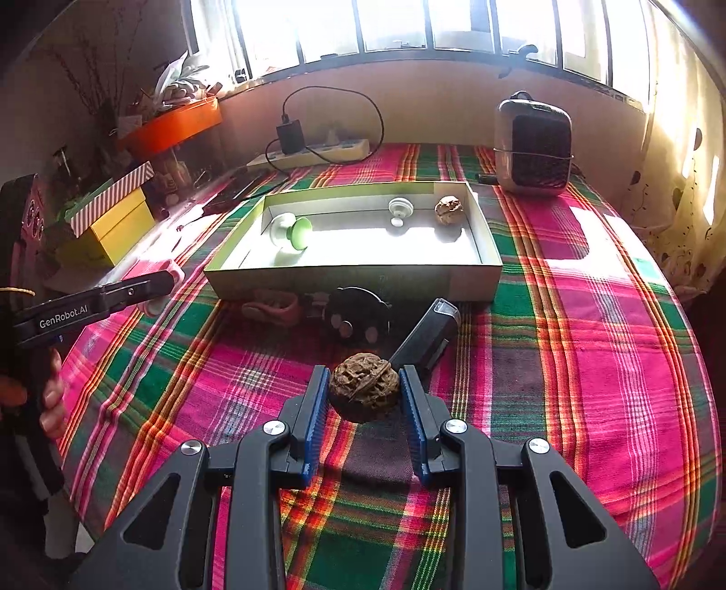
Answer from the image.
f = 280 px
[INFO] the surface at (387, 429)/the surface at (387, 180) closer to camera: The surface at (387, 429).
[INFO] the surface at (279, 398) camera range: 166 mm.
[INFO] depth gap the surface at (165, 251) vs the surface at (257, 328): 136 mm.
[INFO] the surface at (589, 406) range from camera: 125 mm.
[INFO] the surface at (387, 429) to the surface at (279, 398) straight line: 71 mm.
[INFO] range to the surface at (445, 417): 84 mm.
